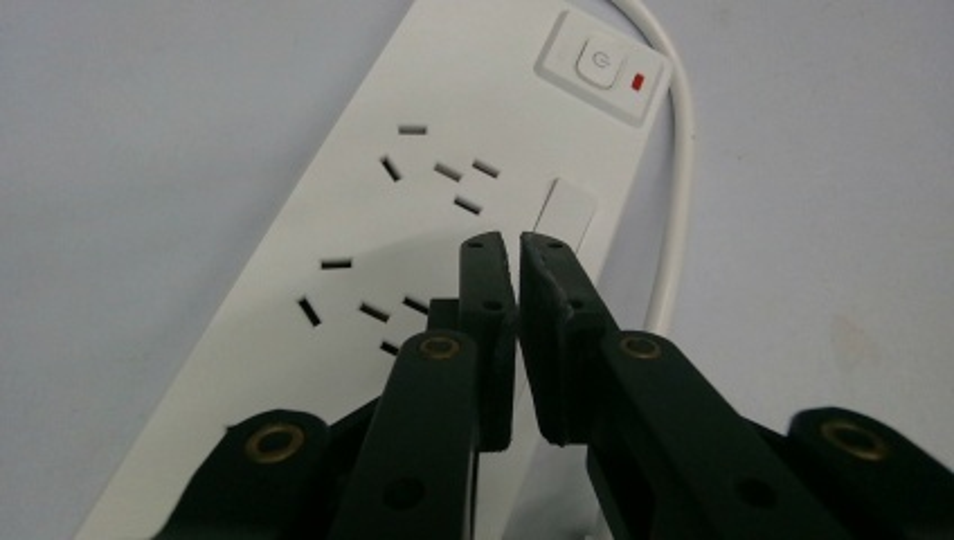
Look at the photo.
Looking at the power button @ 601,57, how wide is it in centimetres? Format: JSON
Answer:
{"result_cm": 1.4}
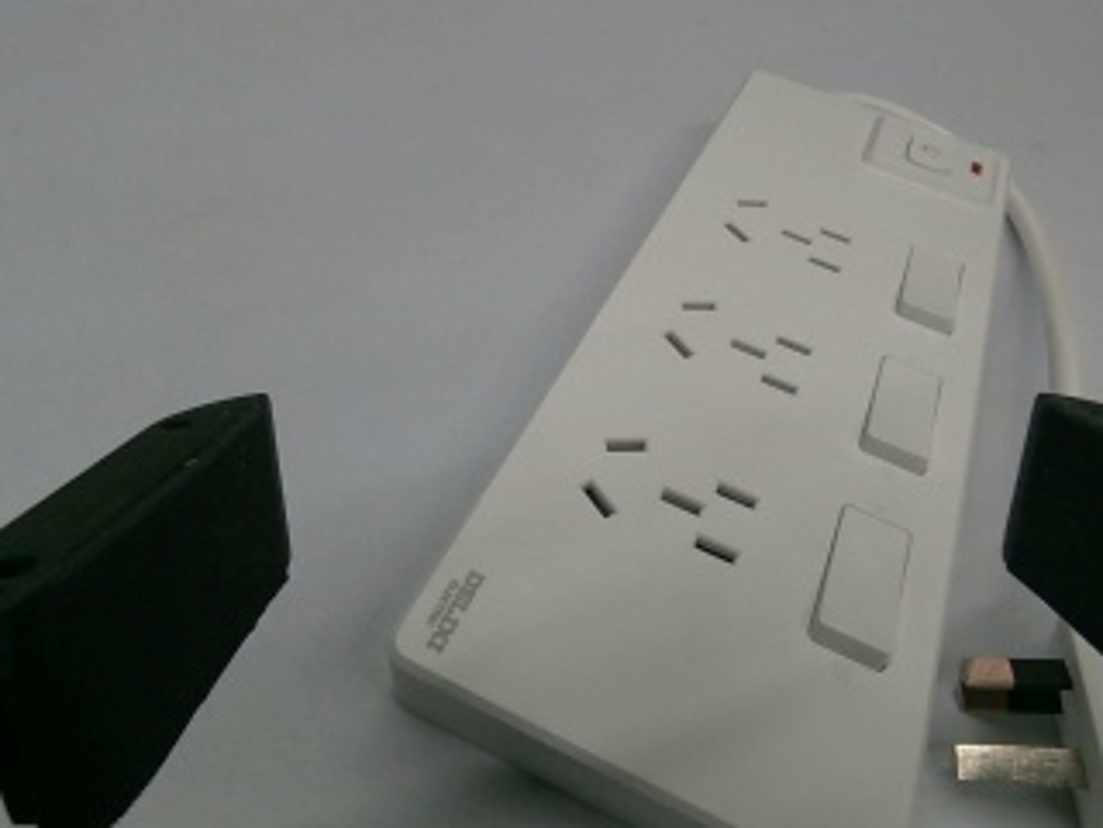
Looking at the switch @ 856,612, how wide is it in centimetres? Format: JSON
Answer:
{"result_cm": 1.4}
